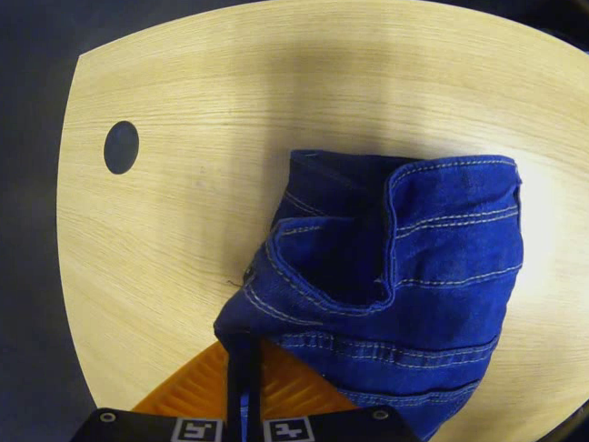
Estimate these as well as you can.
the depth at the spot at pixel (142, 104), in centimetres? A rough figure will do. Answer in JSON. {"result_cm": 20}
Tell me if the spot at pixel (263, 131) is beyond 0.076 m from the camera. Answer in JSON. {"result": true}
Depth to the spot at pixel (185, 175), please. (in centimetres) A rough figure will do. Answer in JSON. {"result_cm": 20}
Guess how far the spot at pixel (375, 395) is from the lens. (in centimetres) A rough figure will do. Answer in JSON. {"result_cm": 15}
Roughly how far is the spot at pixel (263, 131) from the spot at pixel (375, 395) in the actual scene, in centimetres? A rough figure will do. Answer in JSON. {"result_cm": 20}
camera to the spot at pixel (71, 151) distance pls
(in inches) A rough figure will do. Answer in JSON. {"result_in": 10}
